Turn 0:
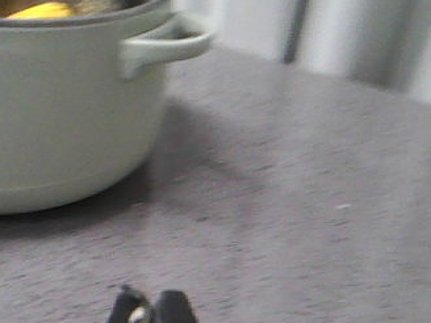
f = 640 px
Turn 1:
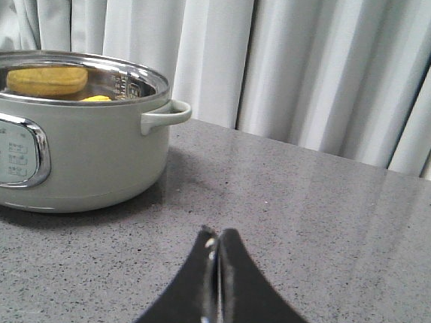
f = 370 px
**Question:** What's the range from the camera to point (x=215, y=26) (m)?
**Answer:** 0.675 meters.

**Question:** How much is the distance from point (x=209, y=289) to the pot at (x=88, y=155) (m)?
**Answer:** 0.310 meters.

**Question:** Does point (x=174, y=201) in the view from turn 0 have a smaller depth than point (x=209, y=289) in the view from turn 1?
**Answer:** No.

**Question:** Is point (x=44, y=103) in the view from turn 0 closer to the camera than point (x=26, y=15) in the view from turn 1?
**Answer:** Yes.

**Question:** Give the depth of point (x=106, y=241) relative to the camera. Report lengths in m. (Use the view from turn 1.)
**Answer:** 0.377 meters.

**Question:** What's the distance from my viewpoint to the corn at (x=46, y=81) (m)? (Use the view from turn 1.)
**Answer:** 0.509 meters.

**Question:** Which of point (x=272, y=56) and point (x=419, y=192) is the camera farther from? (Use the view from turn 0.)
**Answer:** Point (x=272, y=56).

